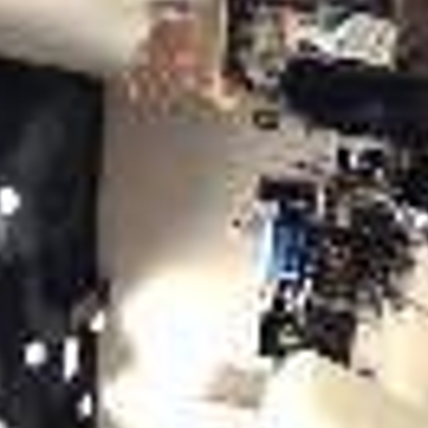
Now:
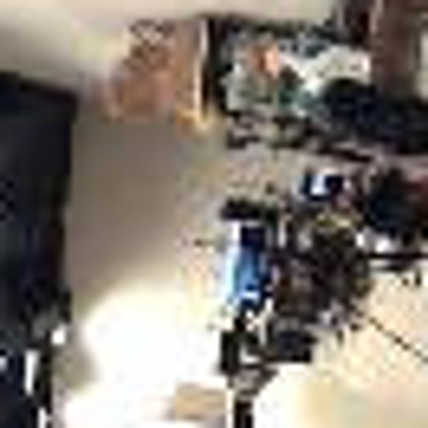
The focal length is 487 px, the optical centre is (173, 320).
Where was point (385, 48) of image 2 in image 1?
[410, 15]
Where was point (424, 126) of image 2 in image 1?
out of view
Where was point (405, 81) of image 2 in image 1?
out of view
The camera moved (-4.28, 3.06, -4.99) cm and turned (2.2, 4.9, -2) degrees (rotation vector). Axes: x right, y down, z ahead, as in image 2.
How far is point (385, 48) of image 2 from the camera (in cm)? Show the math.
Same point in image 1: (410, 15)
Lens distortion: too large to triangulate
Depth ≈ 116.3 cm
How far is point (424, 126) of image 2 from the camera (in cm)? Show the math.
Same point in image 1: out of view, so can't triangulate
Depth ≈ 22.3 cm
